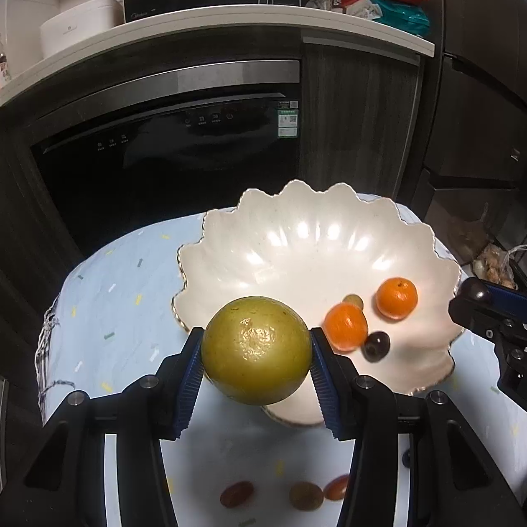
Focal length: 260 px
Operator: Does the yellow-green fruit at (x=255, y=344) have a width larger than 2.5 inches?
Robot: No.
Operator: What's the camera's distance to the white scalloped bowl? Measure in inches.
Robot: 12.5
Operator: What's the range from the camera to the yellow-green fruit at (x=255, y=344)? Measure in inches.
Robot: 3.4
